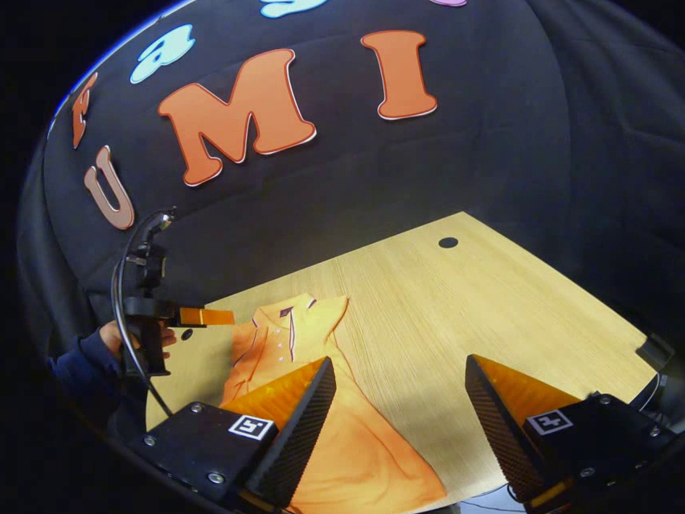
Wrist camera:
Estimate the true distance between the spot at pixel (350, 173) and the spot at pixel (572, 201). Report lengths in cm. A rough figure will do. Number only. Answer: 74
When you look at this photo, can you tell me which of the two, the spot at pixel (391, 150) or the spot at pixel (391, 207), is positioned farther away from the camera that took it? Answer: spot at pixel (391, 207)
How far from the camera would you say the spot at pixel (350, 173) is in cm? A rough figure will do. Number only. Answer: 60
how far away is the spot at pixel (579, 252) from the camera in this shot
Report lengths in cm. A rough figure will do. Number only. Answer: 63
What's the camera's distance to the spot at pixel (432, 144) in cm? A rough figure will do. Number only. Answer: 57
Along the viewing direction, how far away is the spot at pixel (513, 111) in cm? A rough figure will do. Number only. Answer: 50
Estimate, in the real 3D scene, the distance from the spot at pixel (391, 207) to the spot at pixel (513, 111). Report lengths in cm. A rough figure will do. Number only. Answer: 49
